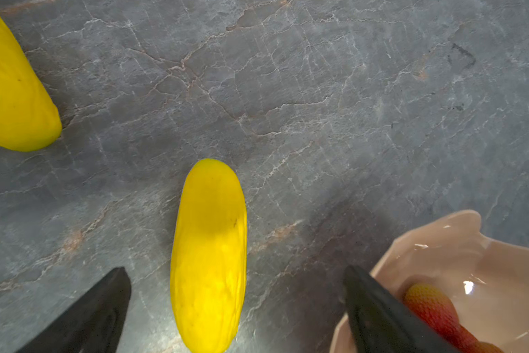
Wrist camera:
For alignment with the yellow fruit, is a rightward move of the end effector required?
No.
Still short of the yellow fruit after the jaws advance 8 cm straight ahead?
No.
